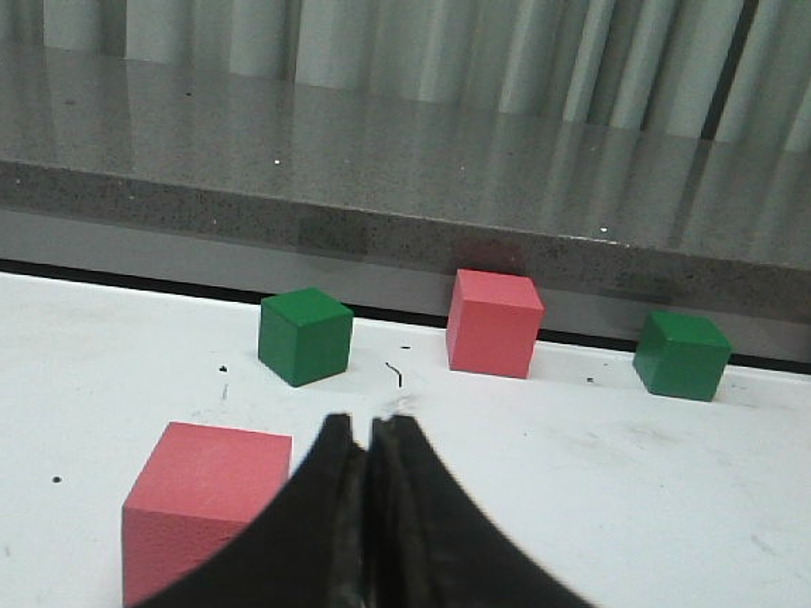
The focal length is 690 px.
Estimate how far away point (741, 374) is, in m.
0.580
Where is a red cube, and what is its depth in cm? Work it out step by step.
Pixel: (497, 309)
Edge pixels: (488, 372), (501, 274)
Size in the image = sqrt((501 - 488)^2 + (372 - 274)^2) = 99 px
Real size: about 7.8 cm
Depth = focal length * real size / size in the image = 690 * 7.8 / 99 = 54.4 cm
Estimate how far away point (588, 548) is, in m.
0.372
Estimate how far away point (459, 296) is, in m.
0.525
